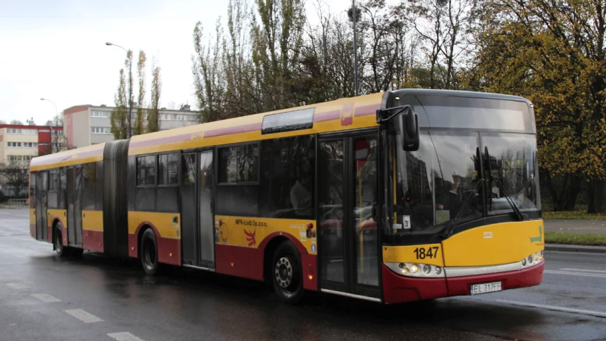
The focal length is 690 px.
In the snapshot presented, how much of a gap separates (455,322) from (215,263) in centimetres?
463

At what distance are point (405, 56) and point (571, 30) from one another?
9.60 m

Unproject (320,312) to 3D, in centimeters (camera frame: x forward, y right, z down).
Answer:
(927, 23, 191)

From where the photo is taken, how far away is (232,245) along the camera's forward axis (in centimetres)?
1111

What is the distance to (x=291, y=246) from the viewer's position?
32.1 ft

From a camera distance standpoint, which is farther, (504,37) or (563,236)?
(504,37)

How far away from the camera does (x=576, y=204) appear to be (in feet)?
194

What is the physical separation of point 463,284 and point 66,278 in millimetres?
8785

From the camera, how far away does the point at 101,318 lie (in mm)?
9186

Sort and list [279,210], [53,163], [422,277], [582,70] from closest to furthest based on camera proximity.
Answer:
[422,277], [279,210], [53,163], [582,70]

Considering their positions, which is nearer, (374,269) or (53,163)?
(374,269)

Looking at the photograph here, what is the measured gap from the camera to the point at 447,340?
7.36m

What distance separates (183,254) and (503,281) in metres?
6.33

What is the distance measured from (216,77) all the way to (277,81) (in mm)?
12403

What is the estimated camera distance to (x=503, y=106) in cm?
879

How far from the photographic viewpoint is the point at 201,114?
133 ft

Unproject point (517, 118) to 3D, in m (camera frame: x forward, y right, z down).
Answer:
(8.88, 2.76, -0.67)

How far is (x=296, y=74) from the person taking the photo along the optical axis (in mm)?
34524

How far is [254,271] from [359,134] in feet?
10.2

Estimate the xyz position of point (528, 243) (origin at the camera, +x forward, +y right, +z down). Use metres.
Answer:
(8.56, 2.81, 0.91)

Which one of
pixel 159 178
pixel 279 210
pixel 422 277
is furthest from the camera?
pixel 159 178

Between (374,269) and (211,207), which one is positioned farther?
(211,207)

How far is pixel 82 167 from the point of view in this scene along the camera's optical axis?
17232mm
